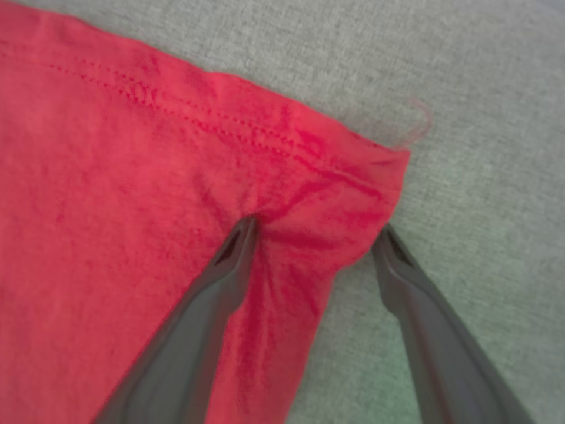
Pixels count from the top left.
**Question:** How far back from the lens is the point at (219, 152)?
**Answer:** It's about 121 millimetres away.

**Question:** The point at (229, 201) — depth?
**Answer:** It's 121 millimetres away.

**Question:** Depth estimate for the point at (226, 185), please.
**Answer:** Depth: 121 millimetres.

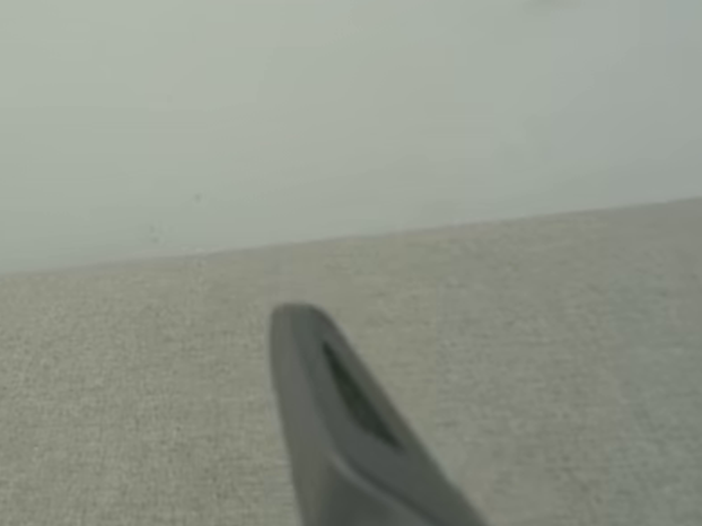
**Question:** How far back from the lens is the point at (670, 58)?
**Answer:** It's about 623 millimetres away.

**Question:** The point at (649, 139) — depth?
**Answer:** It's 645 millimetres away.

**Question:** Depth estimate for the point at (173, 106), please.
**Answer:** Depth: 599 millimetres.

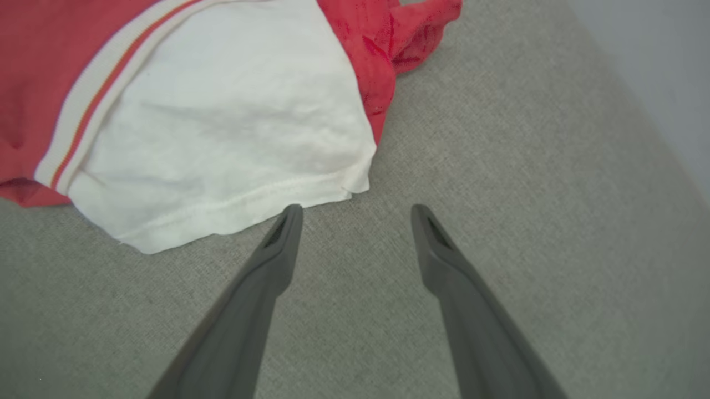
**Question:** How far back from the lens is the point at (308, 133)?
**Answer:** It's about 124 millimetres away.

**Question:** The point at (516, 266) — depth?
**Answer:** It's 170 millimetres away.

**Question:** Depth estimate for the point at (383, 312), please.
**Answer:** Depth: 155 millimetres.

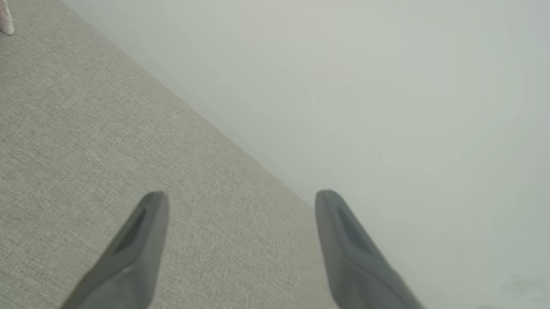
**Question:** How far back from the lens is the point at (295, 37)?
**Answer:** It's about 568 millimetres away.

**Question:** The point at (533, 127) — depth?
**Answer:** It's 623 millimetres away.

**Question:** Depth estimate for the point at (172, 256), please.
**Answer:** Depth: 259 millimetres.

